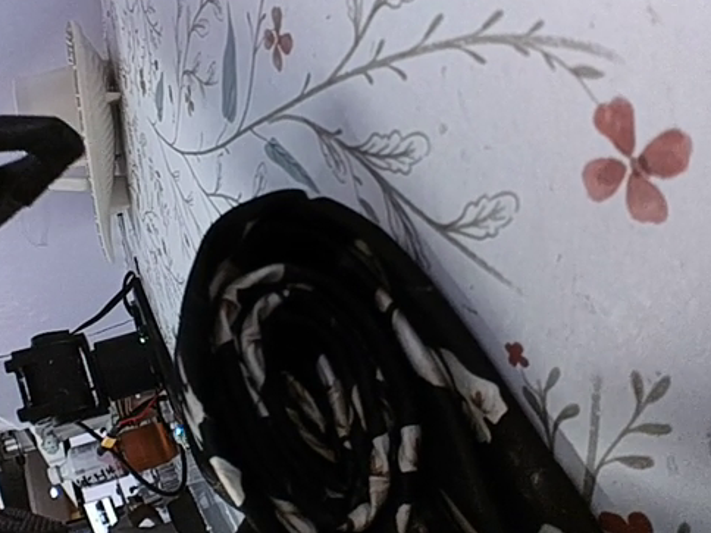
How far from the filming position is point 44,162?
4.60 inches

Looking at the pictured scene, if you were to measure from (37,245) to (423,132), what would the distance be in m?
0.650

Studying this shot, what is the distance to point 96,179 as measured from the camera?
35.8cm

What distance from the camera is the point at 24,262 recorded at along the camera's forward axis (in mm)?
564

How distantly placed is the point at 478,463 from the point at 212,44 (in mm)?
136

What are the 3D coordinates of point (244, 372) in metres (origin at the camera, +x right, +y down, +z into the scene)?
(-0.017, 0.016, 0.075)

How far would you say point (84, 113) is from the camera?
1.027ft

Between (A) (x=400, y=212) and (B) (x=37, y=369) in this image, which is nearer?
(A) (x=400, y=212)

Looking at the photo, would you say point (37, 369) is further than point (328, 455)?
Yes

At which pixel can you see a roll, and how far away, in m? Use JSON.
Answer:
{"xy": [337, 442], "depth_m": 0.077}

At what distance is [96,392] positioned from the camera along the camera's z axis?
429mm

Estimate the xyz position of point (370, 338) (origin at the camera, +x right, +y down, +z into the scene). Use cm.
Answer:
(0.2, 1.1, 7.7)

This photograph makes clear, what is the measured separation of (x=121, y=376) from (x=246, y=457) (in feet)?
1.432

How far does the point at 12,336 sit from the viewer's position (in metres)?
0.610

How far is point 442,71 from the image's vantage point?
0.064 m

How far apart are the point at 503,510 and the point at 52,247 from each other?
26.18 inches

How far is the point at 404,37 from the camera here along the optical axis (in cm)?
6.8

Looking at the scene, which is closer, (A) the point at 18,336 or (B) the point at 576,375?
(B) the point at 576,375
